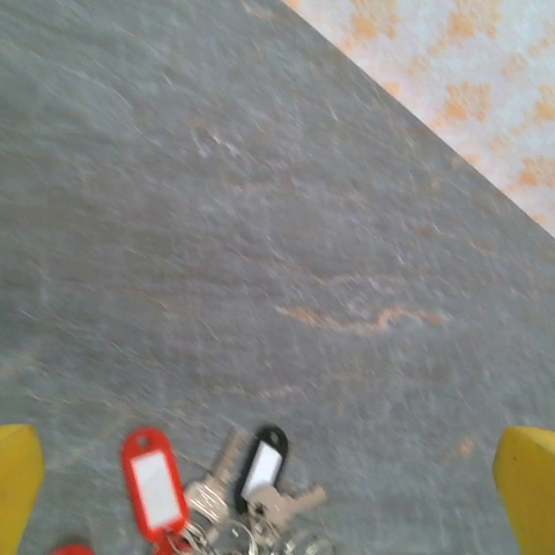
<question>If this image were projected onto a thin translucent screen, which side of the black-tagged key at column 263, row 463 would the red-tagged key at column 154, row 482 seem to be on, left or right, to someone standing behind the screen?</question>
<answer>right</answer>
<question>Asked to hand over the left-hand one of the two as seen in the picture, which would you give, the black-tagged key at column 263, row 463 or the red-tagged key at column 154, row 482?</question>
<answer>the red-tagged key</answer>
